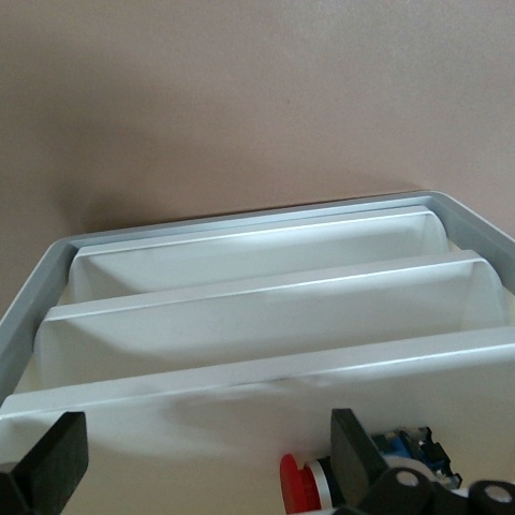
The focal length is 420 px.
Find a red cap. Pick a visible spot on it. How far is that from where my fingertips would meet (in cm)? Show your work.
Where the fingertips would meet: at (211, 419), depth ≈ 16.4 cm
Red cap: at (299, 488), depth ≈ 18.9 cm
Forward = object depth - fingertip depth = 18.9 - 16.4 = 2.5 cm
Right of the fingertips ≈ 3.9 cm
Down from the fingertips ≈ 4.1 cm
Distance = sqrt(forward^2 + right^2 + down^2) = sqrt(2.5^2 + 3.9^2 + 4.1^2) = 6.2 cm
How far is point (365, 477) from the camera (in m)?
0.11
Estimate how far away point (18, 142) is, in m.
0.27
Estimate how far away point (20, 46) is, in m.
0.24
